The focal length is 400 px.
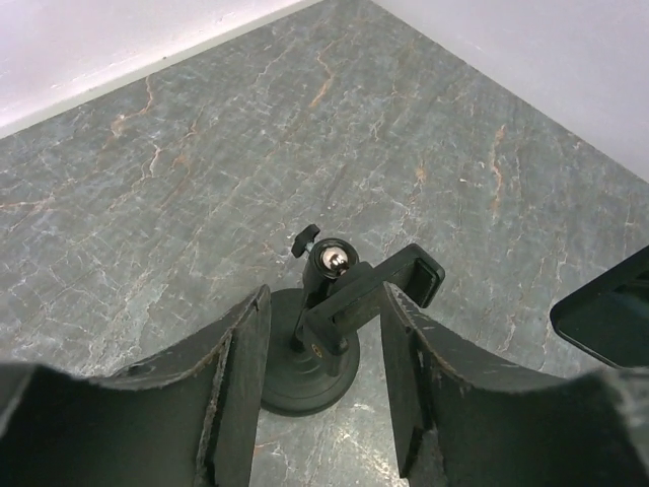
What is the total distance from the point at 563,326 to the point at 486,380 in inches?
7.78

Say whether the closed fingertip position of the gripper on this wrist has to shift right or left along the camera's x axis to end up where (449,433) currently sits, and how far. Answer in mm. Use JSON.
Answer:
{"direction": "right", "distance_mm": 22}

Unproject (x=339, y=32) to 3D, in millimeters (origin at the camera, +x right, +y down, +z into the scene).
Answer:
(14, -335, 624)

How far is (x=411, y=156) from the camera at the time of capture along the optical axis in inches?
20.14

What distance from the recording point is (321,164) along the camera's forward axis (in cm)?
47.6

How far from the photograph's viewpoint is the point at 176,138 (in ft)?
1.49

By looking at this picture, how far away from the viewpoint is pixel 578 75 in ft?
1.93

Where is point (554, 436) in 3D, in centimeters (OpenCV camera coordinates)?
(2.4, 2.0, 4.1)

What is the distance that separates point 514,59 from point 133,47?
56.2 centimetres

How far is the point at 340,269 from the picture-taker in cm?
20.7

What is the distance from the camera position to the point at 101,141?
0.43 metres

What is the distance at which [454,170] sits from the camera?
514 millimetres

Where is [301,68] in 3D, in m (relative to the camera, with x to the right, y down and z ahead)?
(-0.041, -0.250, 0.560)

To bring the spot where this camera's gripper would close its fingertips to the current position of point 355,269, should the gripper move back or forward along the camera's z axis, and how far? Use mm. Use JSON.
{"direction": "forward", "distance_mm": 52}

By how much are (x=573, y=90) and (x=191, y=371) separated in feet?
2.33

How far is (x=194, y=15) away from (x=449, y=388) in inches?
24.10

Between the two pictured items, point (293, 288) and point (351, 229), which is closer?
point (293, 288)

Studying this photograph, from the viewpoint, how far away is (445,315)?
0.40 metres

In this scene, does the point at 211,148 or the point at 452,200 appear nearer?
the point at 211,148

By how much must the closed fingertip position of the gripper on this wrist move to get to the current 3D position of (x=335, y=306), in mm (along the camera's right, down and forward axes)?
(4, 9, 30)

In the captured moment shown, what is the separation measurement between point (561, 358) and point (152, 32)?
0.61 meters

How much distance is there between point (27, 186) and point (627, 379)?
486 millimetres

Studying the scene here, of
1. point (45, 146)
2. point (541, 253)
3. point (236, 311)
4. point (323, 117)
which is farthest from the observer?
point (323, 117)

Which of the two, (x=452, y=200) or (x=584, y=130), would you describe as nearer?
(x=452, y=200)

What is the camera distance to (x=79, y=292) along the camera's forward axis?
1.138ft

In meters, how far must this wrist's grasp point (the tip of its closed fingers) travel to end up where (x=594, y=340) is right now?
0.18

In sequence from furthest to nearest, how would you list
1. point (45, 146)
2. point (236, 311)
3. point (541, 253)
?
point (541, 253), point (45, 146), point (236, 311)
